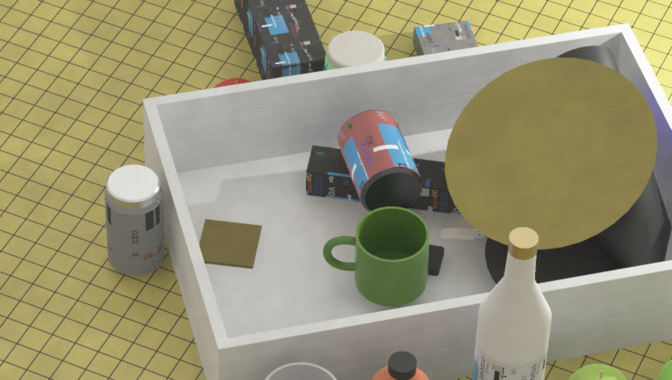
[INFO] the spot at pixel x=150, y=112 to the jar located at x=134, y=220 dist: 0.16 metres
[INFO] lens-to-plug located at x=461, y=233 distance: 2.97 metres
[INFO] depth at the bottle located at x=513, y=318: 2.61 metres
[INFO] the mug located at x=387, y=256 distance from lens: 2.93 metres
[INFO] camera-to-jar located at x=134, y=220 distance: 2.86 metres
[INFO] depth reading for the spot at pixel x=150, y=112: 2.95 metres
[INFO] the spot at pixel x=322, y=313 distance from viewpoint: 2.89 metres
